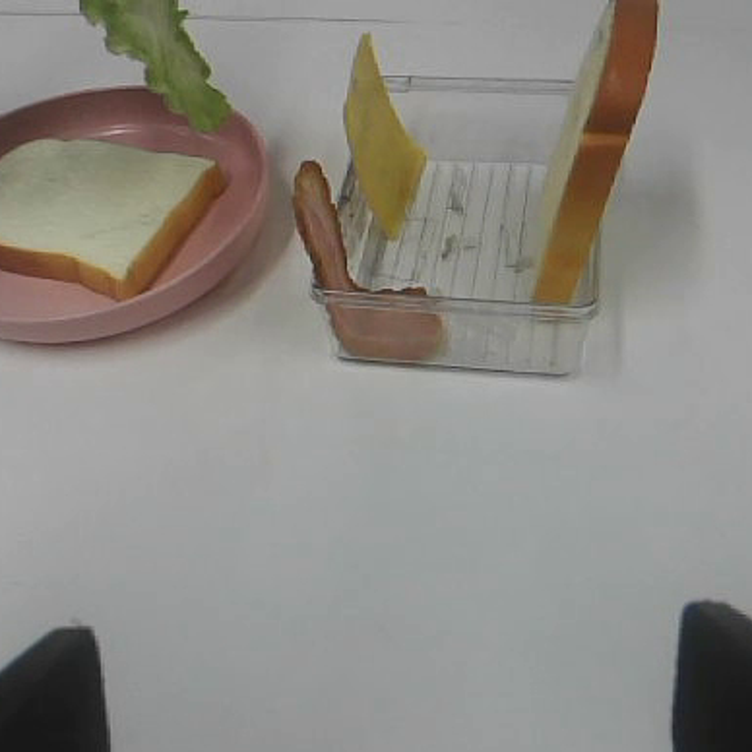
What lateral correction lines the TCP up with the plate at (66, 299)? I need it in centimeters. Roughly is fine. Don't use digits.
Answer: Sixteen centimetres left
Tell me how much farther the gripper must advance to line up with the plate at (66, 299). I need it in centimeters. Roughly is fine. Don't use digits.
Answer: Forty-one centimetres
